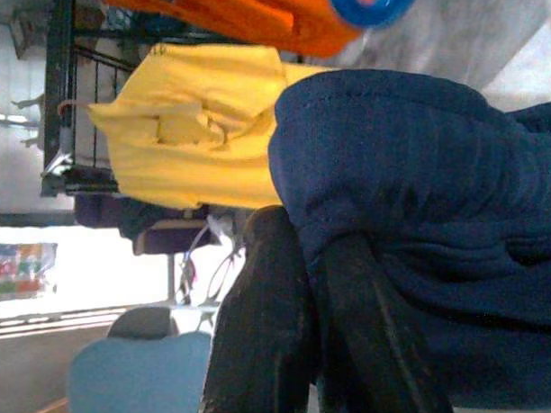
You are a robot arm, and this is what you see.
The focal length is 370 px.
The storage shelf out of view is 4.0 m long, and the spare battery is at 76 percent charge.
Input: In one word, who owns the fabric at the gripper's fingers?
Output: Unknown
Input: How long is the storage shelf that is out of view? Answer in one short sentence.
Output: The storage shelf is 4.0 m long.
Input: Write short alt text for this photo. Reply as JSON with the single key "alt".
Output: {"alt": "A sideways view of dark gripper fingers at a piece of navy fabric, with yellow and orange fabric behind it"}
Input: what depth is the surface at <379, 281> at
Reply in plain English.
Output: The camera sees the surface at <379, 281> at a depth of 0.064 m.
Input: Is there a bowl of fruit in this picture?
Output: No, there isn't one.
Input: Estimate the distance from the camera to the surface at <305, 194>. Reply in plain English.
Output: The distance from the camera to the surface at <305, 194> is 0.076 m.
